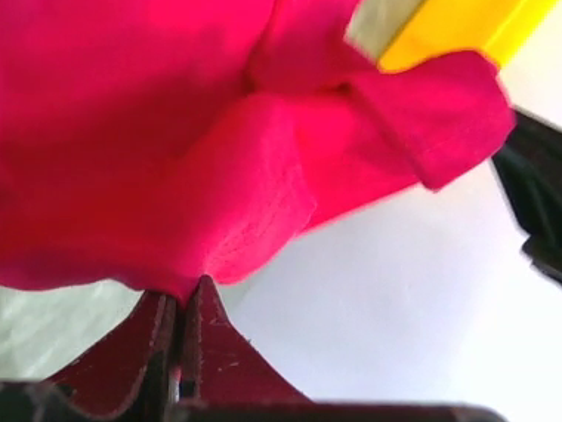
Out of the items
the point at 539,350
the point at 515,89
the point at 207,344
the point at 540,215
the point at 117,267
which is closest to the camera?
the point at 207,344

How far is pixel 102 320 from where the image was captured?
0.34 meters

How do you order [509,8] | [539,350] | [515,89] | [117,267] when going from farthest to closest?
[515,89] → [539,350] → [509,8] → [117,267]

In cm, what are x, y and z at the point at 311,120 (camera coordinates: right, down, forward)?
(1.1, -3.5, 22.7)

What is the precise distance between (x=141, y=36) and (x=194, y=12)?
0.03 metres

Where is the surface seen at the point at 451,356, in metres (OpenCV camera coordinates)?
(0.183, 0.157, 0.651)

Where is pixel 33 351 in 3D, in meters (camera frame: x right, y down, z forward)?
(-0.130, 0.074, 0.290)

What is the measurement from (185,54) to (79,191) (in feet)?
0.23

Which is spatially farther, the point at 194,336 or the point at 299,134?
the point at 299,134

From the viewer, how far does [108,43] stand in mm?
178

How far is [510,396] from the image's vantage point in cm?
63.6

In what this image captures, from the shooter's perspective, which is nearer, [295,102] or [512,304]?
[295,102]

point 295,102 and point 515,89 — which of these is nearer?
point 295,102

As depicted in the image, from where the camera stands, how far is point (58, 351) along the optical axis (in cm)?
31.8

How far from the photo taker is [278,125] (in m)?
0.20

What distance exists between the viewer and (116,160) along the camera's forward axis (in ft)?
0.64

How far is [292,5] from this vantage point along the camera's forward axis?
0.25 meters

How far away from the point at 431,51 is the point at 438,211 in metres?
0.26

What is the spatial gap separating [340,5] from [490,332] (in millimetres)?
476

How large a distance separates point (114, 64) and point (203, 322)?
0.11 meters

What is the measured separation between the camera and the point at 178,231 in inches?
5.84

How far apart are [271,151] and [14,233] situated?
0.09 metres

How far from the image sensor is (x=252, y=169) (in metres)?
0.18
